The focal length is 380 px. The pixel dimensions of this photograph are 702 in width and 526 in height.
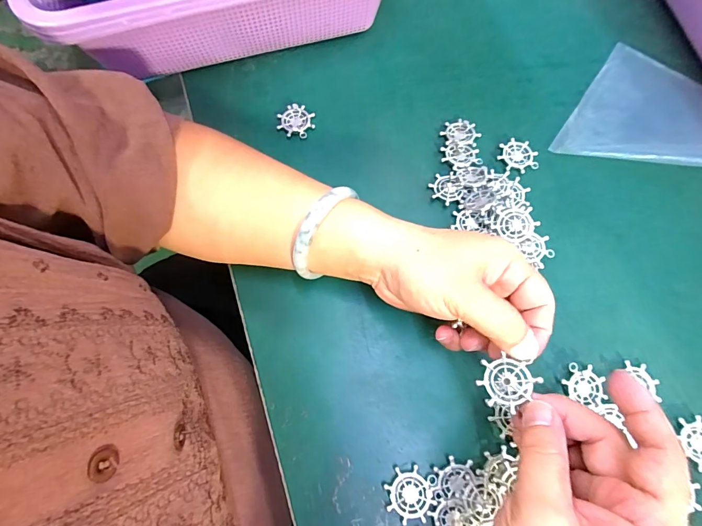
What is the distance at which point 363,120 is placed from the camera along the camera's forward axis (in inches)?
13.49

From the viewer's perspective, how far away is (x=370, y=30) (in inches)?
14.62

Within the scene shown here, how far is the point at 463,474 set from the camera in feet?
0.802

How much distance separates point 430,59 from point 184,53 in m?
0.227

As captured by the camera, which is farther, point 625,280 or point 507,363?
point 625,280

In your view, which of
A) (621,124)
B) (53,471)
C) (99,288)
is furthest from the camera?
(621,124)

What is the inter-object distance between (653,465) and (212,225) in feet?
0.871

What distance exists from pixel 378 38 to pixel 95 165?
291mm

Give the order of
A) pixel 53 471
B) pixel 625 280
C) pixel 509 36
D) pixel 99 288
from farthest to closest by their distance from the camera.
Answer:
pixel 509 36 → pixel 625 280 → pixel 99 288 → pixel 53 471

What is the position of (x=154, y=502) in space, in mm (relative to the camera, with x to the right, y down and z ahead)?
(-92, 111, 175)

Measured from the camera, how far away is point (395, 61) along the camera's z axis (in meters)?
0.365

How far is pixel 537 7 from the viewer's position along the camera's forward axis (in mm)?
397

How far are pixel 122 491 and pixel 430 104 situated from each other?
1.175 feet

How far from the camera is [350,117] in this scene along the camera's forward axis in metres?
0.341

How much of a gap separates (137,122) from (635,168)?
39.0 centimetres

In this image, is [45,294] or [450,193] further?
[450,193]

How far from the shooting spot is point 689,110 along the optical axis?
0.339m

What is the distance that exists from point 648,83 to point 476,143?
175 millimetres

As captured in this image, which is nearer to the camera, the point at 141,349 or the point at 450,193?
the point at 141,349

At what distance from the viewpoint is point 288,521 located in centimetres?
28.9

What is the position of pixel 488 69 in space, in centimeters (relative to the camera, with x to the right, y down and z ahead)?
(13.4, -18.9, 36.6)

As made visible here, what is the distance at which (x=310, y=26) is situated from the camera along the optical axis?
0.337 meters

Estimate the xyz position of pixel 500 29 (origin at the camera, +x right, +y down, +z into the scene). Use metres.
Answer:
(0.153, -0.239, 0.384)
